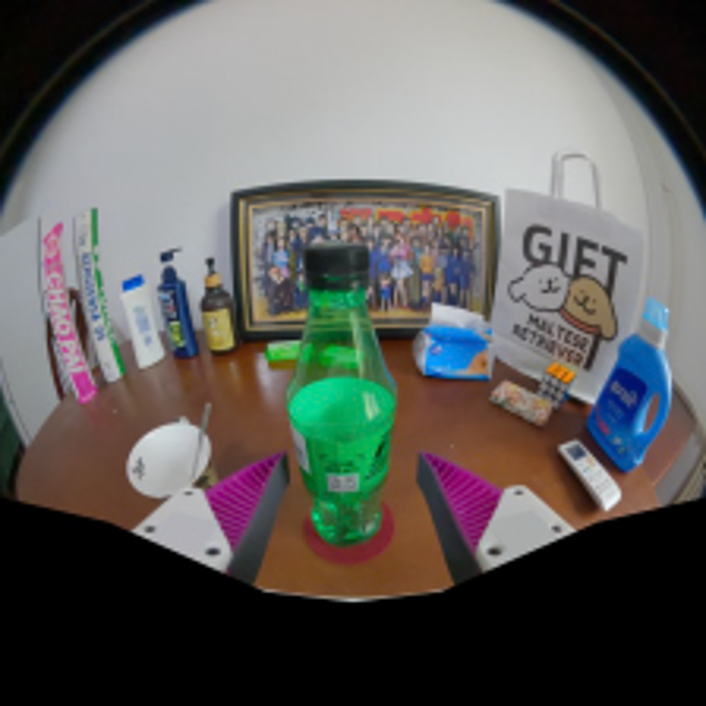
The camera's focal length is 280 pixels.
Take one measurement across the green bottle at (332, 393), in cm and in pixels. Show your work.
True span ≈ 5.7 cm
Edge pixels: (288, 393), (395, 393)
Apparent span = 395 − 288 = 107 px
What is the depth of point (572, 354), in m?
0.382
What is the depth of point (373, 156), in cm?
52.2
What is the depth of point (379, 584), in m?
0.175
